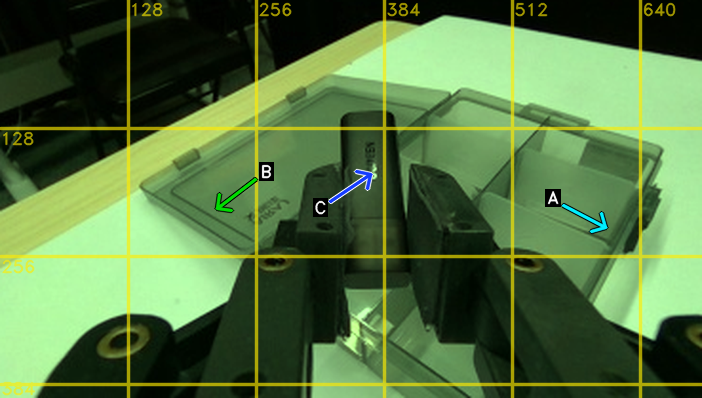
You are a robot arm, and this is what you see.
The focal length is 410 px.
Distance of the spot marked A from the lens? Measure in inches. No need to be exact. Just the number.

9

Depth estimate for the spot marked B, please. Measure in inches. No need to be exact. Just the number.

10

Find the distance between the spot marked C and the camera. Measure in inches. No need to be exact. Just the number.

4

